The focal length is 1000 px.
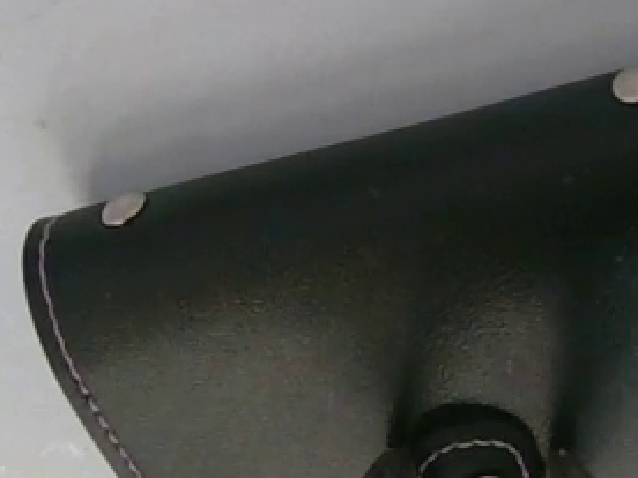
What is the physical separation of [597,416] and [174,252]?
0.061 metres

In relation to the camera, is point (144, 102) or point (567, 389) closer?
point (567, 389)

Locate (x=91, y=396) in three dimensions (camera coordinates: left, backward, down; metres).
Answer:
(0.032, -0.147, 0.023)

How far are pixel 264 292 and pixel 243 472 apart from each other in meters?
0.031

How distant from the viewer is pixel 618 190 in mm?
117

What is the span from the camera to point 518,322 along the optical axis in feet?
0.415

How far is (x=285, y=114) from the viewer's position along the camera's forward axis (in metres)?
0.147

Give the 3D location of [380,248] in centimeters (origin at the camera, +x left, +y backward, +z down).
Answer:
(-0.8, -12.7, 0.1)

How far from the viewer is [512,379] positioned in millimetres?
130

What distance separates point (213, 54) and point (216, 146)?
0.044 feet

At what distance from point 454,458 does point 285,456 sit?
0.084 feet

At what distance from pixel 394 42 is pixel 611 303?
0.047m

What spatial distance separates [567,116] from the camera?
0.119 meters

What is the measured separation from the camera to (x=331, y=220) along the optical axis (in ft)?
0.422

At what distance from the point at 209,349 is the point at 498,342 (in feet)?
0.129

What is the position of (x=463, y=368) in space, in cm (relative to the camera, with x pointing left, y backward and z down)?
(-1.9, -13.1, 1.7)

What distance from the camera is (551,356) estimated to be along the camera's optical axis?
0.127m

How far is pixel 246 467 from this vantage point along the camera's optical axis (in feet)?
0.482

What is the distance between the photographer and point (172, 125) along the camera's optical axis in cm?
15.3
